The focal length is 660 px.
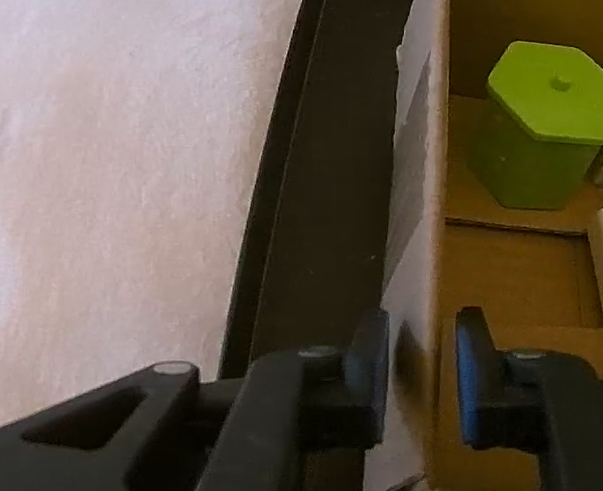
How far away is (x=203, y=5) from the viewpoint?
35.0 centimetres

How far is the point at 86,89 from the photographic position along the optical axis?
1.055 ft

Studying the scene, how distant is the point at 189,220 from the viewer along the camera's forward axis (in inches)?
11.05

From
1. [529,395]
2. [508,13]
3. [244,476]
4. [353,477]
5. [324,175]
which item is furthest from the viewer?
[324,175]

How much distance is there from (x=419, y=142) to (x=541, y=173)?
8.4 centimetres

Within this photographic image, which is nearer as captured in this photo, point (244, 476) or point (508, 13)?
point (244, 476)

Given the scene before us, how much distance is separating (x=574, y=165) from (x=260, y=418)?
0.193 meters

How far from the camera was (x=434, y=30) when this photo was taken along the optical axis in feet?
0.607

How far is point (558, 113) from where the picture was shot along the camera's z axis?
22.8 centimetres

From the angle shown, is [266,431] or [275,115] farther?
[275,115]

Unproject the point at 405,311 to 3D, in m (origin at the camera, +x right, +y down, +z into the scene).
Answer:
(0.026, 0.017, 0.164)

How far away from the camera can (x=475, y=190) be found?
26.8 cm

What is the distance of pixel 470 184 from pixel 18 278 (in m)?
0.199

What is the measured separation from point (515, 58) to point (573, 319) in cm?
10.7

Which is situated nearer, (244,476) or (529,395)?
(244,476)

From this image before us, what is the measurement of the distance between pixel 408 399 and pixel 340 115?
182mm

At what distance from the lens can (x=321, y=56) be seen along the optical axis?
12.60 inches

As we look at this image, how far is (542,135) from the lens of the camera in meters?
0.222

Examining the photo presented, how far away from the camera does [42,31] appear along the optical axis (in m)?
0.347

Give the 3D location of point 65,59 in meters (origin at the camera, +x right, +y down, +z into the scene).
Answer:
(-0.132, -0.096, 0.333)

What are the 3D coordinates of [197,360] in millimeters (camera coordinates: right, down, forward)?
(-41, 44, 250)

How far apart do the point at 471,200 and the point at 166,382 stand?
0.195 m

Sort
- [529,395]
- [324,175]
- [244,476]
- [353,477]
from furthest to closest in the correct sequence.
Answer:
1. [324,175]
2. [353,477]
3. [529,395]
4. [244,476]
